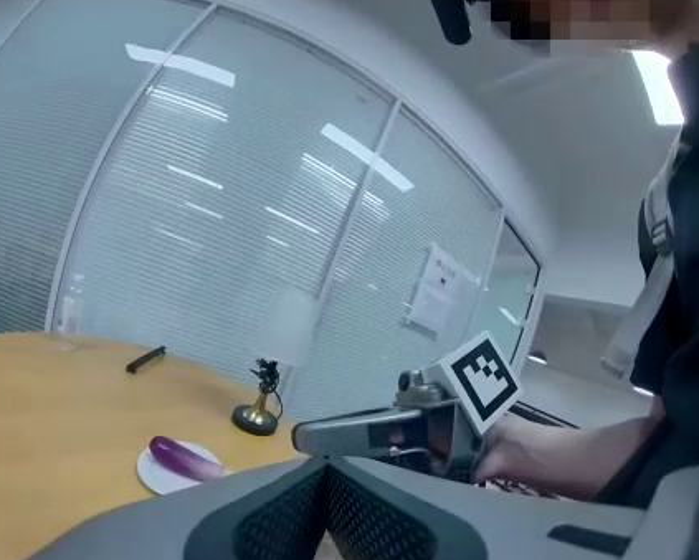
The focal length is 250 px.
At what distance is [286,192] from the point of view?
1.10 metres

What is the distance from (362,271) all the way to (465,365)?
3.626 ft

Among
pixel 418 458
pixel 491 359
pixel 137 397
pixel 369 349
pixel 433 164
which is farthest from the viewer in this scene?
pixel 433 164

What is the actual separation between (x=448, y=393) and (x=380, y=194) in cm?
127.7

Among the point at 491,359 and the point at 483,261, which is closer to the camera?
the point at 491,359

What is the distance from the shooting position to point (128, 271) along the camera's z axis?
0.78m

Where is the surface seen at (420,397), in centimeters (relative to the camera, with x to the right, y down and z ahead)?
(6.4, 10.0, 19.8)

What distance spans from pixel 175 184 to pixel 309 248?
2.088 ft

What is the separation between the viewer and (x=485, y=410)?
0.17m

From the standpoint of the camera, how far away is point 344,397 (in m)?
1.25

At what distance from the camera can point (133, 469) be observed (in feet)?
0.79

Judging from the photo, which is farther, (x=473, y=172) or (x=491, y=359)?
(x=473, y=172)

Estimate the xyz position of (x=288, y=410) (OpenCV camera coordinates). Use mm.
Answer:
(-300, 645, 1093)

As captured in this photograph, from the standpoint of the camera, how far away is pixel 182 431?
408 mm

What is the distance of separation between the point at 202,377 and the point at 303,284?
591mm

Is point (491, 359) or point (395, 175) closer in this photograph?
point (491, 359)

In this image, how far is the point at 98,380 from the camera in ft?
1.35

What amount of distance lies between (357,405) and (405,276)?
0.79 m

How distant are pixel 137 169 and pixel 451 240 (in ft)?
5.58

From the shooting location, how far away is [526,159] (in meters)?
2.10

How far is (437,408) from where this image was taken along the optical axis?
0.17 meters

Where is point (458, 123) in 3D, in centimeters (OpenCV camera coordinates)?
(77.4, -113.2, 164.9)

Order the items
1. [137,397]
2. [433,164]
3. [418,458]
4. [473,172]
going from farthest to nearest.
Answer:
1. [473,172]
2. [433,164]
3. [137,397]
4. [418,458]
